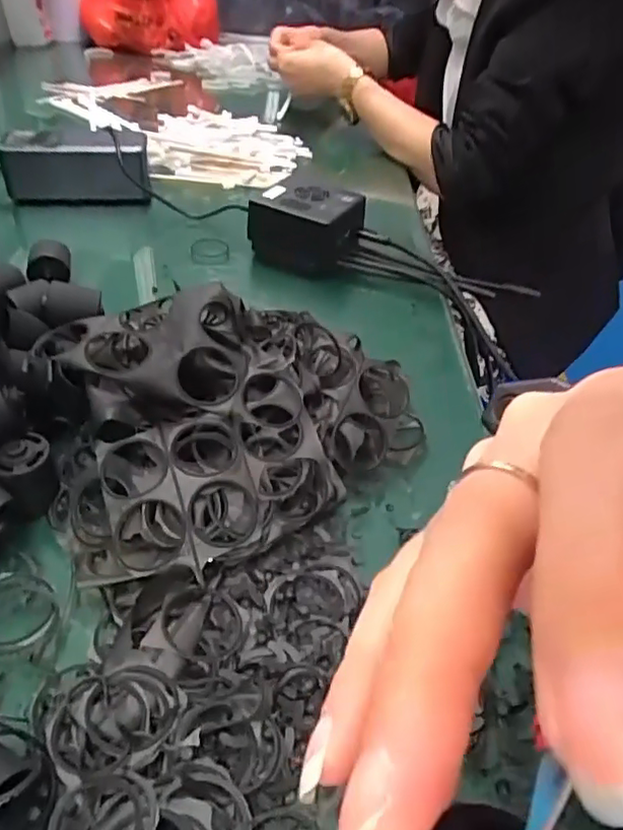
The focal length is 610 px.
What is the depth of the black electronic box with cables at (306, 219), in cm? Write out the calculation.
Edges: (246, 227), (363, 227)
Real size ≈ 9.9 cm
Apparent size = 363 - 246 = 117 px
Depth = focal length * real size / apparent size = 610 * 9.9 / 117 = 51.6 cm
